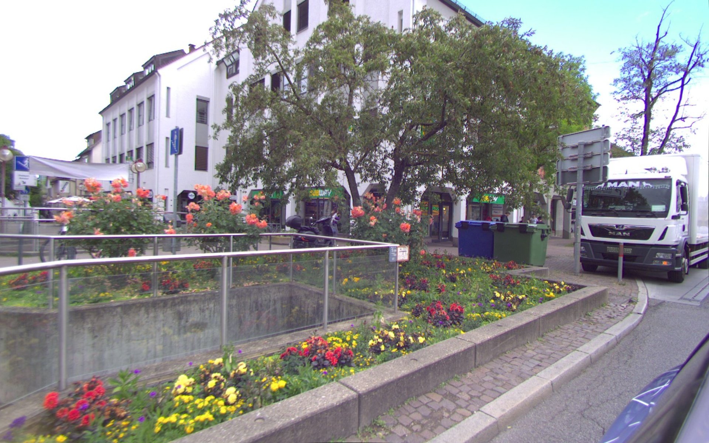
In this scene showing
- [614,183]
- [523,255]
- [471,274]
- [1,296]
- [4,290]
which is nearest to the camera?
[1,296]

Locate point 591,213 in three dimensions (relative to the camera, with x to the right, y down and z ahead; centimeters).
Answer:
(674, -9, 1022)

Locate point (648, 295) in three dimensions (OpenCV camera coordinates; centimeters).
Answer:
(591, 149, 723)

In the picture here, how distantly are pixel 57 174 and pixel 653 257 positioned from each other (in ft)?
77.2

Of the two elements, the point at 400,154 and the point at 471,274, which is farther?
the point at 400,154

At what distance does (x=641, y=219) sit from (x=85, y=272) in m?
12.6

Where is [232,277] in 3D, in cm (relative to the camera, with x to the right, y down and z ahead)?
(-219, 108, 682)

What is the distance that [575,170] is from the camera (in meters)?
10.2

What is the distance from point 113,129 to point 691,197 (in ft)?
131

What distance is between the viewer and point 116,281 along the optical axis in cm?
602

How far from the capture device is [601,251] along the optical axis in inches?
395

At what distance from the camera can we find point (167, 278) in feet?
21.9

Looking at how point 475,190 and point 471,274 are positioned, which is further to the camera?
point 475,190

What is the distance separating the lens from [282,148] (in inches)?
306

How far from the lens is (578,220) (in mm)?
9769

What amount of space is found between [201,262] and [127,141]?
1113 inches

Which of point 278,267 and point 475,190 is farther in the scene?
point 475,190

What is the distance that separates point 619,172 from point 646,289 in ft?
11.4

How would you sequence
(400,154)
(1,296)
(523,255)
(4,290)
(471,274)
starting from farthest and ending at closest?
(523,255)
(400,154)
(471,274)
(4,290)
(1,296)

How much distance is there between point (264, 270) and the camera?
7.34m

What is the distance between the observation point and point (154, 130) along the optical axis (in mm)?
25289

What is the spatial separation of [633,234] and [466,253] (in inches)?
167

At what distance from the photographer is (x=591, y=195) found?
1129 centimetres
